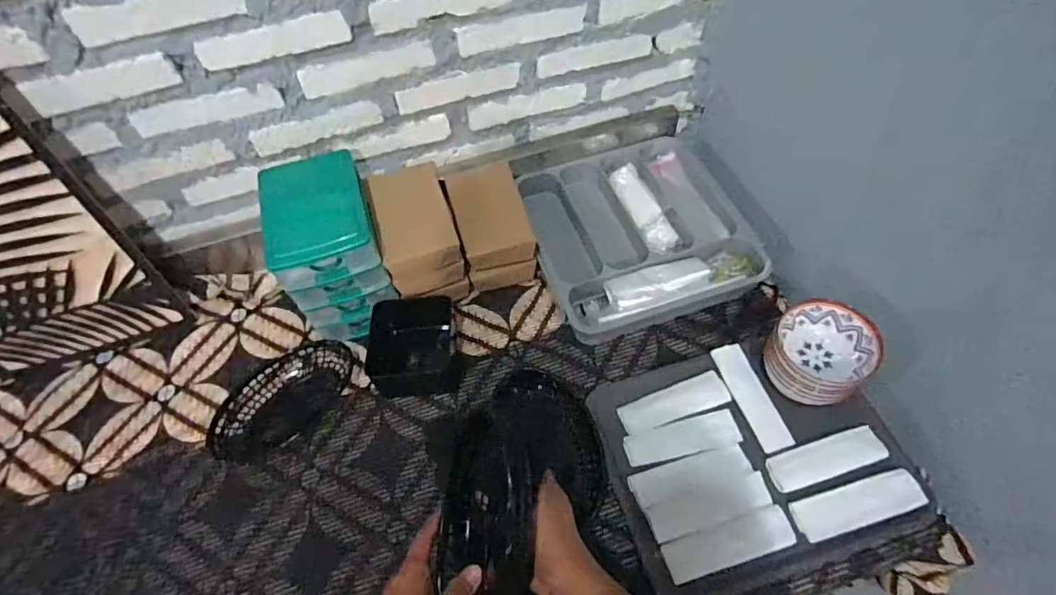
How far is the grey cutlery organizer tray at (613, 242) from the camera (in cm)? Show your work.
Edges: (547, 286), (747, 220)
Actual size ≈ 35.0 cm
Size in pixels = √((747 − 547)² + (286 − 220)²) = 211 px
Focal length ≈ 530 px
Distance from the camera = focal length × actual size / size in pixels = 530 × 35.0 / 211 = 87.9 cm
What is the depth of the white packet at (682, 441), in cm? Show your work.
Edges: (625, 452), (736, 424)
Actual size ≈ 15.1 cm
Size in pixels = √((736 − 625)² + (452 − 424)²) = 114 px
Distance from the camera = focal length × actual size / size in pixels = 530 × 15.1 / 114 = 70.2 cm
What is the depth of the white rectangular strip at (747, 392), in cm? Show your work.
Edges: (721, 347), (782, 449)
Actual size ≈ 16.4 cm
Size in pixels = √((782 − 721)² + (449 − 347)²) = 119 px
Distance from the camera = focal length × actual size / size in pixels = 530 × 16.4 / 119 = 73.0 cm
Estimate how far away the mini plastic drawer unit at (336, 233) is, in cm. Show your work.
Edges: (292, 161), (352, 340)
Actual size ≈ 27.9 cm
Size in pixels = √((352 − 292)² + (340 − 161)²) = 189 px
Distance from the camera = focal length × actual size / size in pixels = 530 × 27.9 / 189 = 78.2 cm
